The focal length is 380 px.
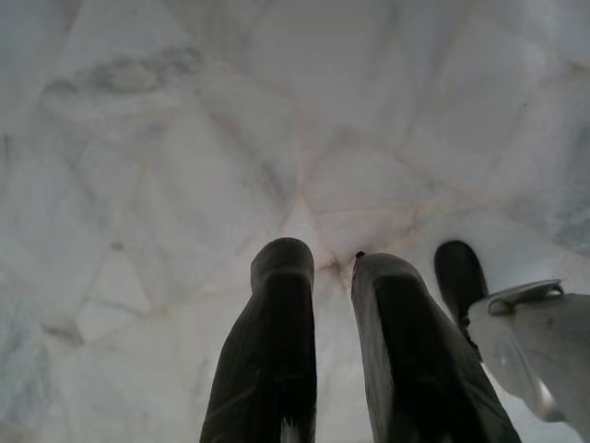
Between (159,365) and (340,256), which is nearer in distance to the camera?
(340,256)

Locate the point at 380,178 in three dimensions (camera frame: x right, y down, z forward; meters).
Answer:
(0.149, -0.078, 0.669)

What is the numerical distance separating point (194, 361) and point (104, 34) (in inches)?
30.72

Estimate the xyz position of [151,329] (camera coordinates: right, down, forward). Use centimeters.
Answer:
(-32.2, 23.8, 80.9)

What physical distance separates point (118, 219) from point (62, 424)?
0.530 m

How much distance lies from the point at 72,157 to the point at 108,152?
10.5 cm

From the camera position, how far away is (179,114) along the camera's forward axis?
78.3 cm

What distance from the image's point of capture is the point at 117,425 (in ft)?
2.815

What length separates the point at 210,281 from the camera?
759mm

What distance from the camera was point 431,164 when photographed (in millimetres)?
649

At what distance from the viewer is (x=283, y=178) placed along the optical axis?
28.00 inches

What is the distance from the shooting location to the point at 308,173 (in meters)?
0.700

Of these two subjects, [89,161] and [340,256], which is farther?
[89,161]

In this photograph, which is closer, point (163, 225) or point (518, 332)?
point (518, 332)

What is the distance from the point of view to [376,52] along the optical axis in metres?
0.675

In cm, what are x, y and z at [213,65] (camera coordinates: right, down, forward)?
(-17.5, -32.1, 75.9)

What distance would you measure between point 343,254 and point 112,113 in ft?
2.037

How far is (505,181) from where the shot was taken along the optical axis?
24.52 inches

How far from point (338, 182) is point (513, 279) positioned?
34.2 centimetres

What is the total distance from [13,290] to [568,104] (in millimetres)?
1246

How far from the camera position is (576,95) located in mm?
597

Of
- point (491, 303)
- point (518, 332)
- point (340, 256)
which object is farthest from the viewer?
point (340, 256)

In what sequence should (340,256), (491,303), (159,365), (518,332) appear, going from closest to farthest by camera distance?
(518,332)
(491,303)
(340,256)
(159,365)
